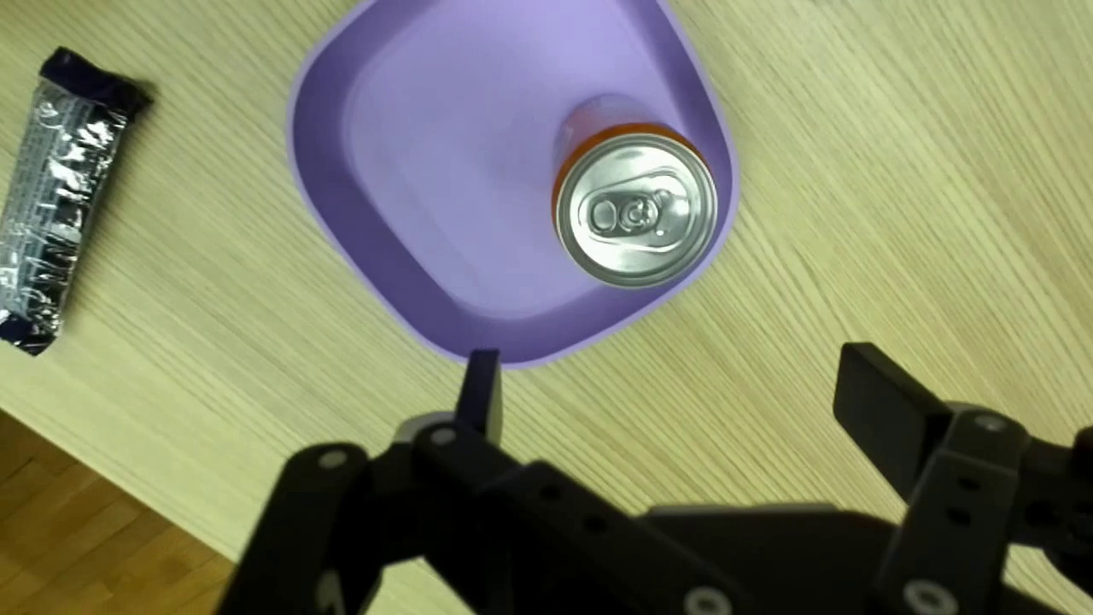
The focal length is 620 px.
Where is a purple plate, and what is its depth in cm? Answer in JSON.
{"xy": [444, 171], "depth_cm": 31.1}
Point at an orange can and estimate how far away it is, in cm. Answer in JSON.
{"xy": [637, 209], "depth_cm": 20.9}
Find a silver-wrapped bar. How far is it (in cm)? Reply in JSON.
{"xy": [59, 206], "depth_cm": 30.3}
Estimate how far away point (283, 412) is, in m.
0.374
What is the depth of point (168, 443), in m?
0.385
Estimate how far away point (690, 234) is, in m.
0.212
